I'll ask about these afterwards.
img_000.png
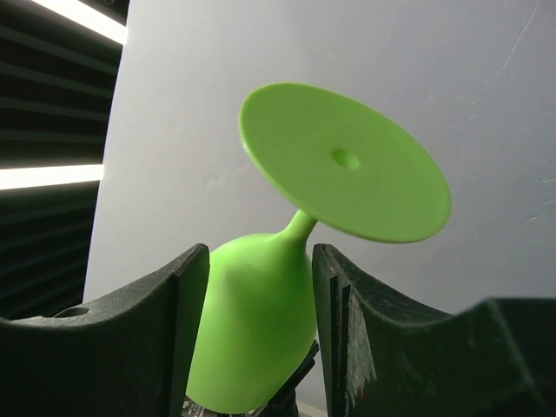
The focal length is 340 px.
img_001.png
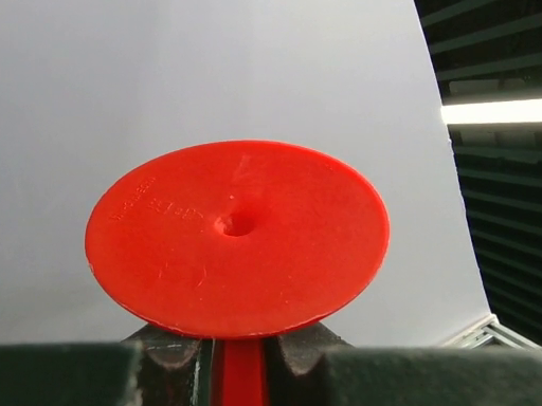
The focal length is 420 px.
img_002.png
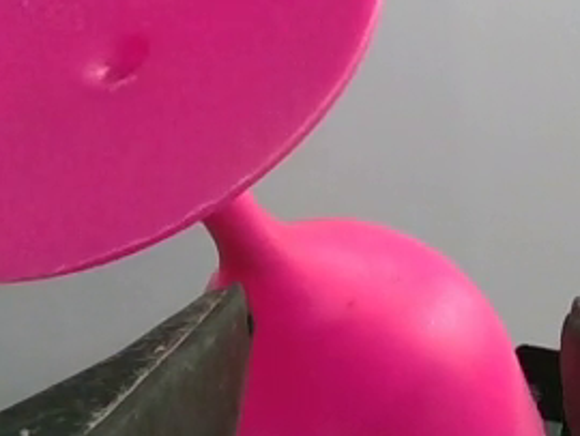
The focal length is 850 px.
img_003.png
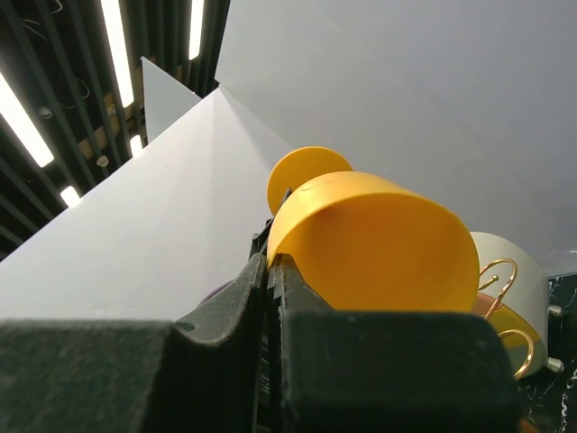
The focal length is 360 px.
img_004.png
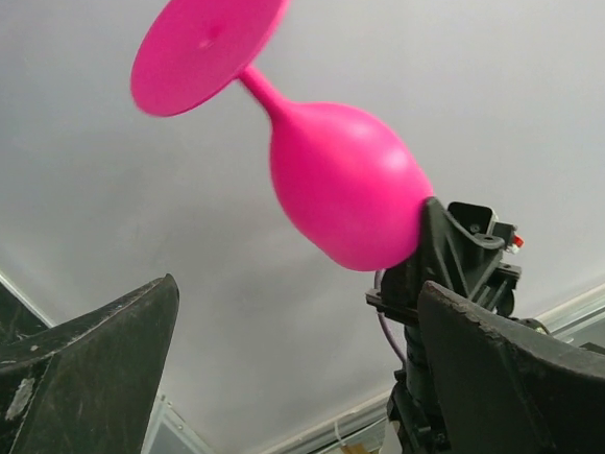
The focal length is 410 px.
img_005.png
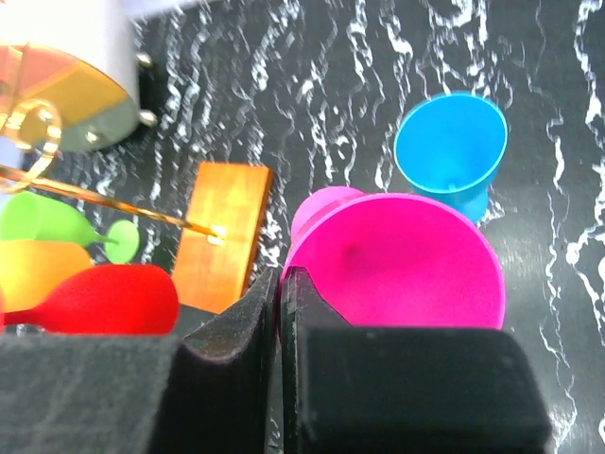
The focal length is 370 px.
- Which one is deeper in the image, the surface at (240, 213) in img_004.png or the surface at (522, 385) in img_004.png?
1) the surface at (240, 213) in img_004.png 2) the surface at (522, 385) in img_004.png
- 1) the surface at (240, 213) in img_004.png
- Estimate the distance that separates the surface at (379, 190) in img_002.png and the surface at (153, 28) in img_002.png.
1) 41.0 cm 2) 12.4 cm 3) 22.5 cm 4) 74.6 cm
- 1) 41.0 cm
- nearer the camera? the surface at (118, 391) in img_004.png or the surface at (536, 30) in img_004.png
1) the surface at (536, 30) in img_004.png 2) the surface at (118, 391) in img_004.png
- 2) the surface at (118, 391) in img_004.png
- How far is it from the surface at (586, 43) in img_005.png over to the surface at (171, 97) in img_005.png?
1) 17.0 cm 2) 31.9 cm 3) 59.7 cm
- 3) 59.7 cm
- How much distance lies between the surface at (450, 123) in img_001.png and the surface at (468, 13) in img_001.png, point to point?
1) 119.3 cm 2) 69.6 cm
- 2) 69.6 cm
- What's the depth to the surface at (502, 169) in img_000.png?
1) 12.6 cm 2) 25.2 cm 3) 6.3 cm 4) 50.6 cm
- 4) 50.6 cm
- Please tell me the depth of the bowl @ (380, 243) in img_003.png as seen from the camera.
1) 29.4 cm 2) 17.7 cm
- 2) 17.7 cm
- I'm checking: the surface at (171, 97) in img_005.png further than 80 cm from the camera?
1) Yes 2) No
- 2) No
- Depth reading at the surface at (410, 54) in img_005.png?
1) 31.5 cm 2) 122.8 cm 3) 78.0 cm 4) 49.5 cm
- 4) 49.5 cm
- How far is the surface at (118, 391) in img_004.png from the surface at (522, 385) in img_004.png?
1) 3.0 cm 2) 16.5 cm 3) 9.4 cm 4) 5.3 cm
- 3) 9.4 cm
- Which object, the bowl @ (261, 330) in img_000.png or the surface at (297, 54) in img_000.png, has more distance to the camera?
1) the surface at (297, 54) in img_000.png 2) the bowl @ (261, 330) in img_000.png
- 1) the surface at (297, 54) in img_000.png
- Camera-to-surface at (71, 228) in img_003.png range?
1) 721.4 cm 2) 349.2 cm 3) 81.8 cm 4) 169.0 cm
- 3) 81.8 cm
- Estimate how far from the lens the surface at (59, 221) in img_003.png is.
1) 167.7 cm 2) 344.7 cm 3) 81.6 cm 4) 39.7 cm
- 3) 81.6 cm
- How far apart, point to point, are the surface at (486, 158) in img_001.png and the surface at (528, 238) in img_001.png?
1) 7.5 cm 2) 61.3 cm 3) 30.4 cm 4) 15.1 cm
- 2) 61.3 cm
